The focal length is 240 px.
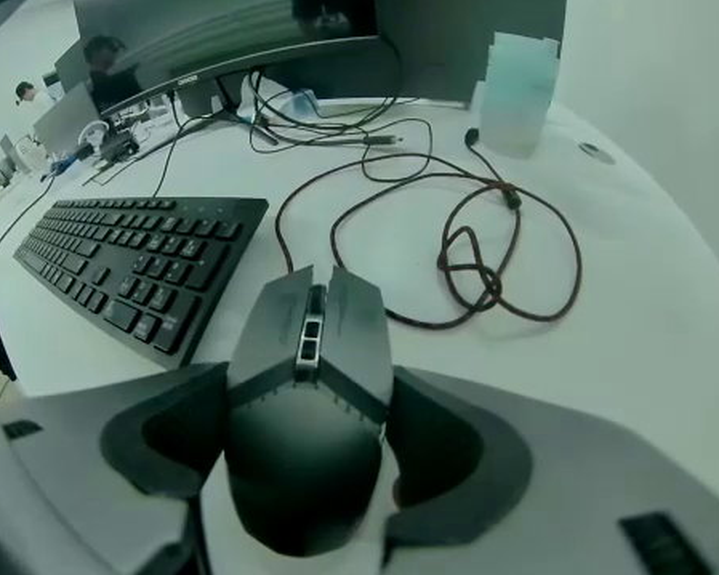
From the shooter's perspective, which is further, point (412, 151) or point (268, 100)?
point (268, 100)

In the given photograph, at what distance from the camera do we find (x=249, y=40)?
0.207 metres

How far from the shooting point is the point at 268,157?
0.256 m

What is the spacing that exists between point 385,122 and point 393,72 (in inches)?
4.86

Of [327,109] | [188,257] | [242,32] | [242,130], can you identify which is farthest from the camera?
[327,109]

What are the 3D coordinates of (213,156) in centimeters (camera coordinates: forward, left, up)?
(27.3, 20.6, 18.6)

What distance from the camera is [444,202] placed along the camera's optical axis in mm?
196

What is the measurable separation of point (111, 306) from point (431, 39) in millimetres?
529

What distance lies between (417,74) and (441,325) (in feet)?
1.419

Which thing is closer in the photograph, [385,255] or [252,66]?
[385,255]

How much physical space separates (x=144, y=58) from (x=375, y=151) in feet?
1.479

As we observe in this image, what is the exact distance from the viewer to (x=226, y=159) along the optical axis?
0.262 meters

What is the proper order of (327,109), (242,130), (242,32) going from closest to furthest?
(242,32) < (242,130) < (327,109)

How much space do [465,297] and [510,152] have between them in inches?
8.66

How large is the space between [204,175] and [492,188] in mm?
317

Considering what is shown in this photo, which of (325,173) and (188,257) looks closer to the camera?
(188,257)

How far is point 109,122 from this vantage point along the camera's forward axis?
1.412 feet

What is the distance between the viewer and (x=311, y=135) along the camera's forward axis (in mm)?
293

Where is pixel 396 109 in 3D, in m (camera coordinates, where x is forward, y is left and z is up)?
(0.354, -0.075, 0.303)

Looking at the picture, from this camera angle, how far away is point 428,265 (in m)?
0.160

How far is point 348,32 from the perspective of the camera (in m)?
0.206

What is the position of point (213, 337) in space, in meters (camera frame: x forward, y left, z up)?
(0.130, 0.086, -0.033)

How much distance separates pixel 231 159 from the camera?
261 mm
